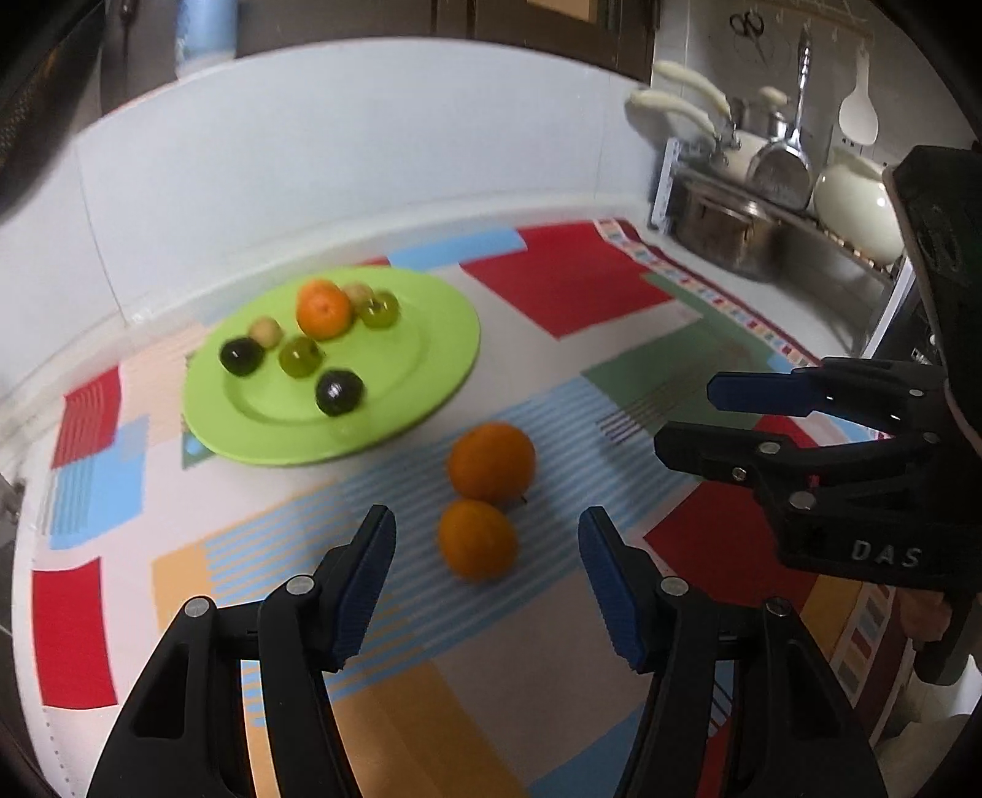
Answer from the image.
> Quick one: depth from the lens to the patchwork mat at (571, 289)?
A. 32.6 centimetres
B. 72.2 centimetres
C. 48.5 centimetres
A
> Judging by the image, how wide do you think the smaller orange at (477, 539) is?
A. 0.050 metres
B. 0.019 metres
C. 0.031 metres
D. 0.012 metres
C
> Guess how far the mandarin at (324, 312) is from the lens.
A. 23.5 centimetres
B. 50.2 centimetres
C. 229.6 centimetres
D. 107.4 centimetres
A
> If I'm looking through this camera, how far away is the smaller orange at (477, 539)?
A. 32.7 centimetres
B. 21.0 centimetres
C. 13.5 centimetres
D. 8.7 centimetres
C
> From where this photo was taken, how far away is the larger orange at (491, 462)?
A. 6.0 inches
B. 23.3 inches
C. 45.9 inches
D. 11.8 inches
A
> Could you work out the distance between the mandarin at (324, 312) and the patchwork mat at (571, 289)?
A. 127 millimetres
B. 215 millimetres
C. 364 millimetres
B
